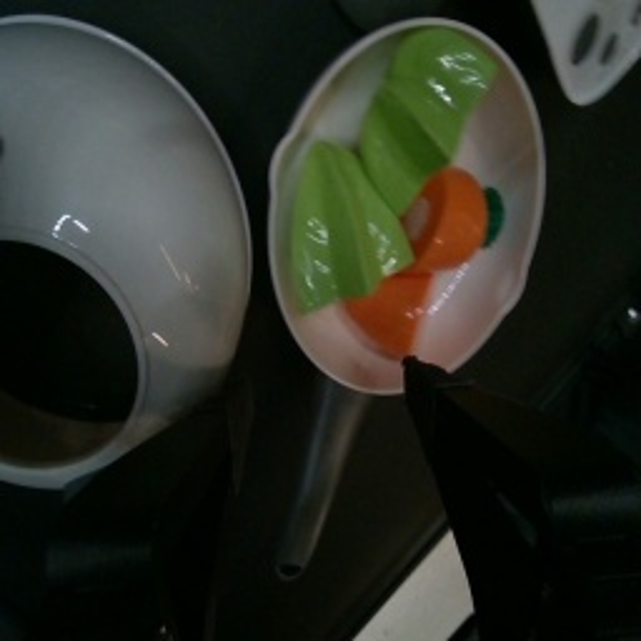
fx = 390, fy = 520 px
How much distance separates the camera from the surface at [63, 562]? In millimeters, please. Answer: 68mm
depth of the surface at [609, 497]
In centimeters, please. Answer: 7.2cm
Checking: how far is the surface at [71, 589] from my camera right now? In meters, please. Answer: 0.068m
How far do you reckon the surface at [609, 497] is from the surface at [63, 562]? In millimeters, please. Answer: 99mm
